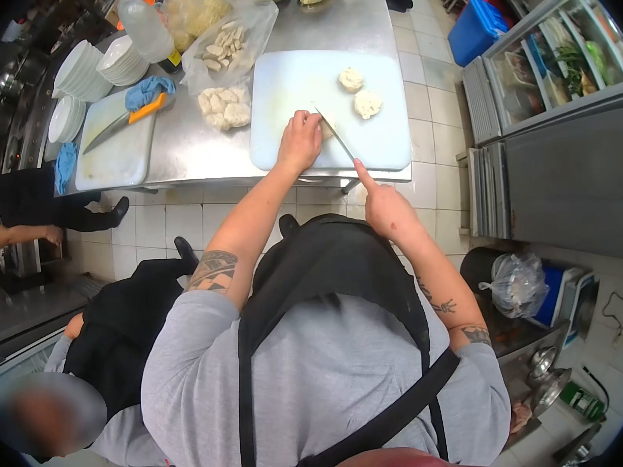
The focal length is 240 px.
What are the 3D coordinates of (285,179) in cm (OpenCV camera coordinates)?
(-5.2, -10.7, 46.6)

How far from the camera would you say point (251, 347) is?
0.19 metres

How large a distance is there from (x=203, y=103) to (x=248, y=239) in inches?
14.80

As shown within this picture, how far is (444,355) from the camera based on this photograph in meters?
0.22

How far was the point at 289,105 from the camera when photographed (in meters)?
0.51

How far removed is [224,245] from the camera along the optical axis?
332mm

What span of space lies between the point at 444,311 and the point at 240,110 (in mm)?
601

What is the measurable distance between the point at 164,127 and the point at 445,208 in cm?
149.0

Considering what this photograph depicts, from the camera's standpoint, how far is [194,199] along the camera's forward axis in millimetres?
1375

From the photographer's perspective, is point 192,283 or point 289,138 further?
point 289,138

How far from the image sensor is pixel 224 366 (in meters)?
0.17

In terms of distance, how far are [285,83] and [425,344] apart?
1.962 feet

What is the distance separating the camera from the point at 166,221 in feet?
4.46

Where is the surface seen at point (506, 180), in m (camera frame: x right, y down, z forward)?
(0.975, -0.261, 0.880)

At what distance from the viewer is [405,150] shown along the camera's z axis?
1.738ft

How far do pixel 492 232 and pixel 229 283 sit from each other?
1332mm

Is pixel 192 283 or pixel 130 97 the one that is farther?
pixel 130 97

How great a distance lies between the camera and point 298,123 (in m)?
0.47

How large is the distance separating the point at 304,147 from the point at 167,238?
4.254ft

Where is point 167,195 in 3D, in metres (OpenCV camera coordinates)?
(-0.939, -0.244, 1.348)
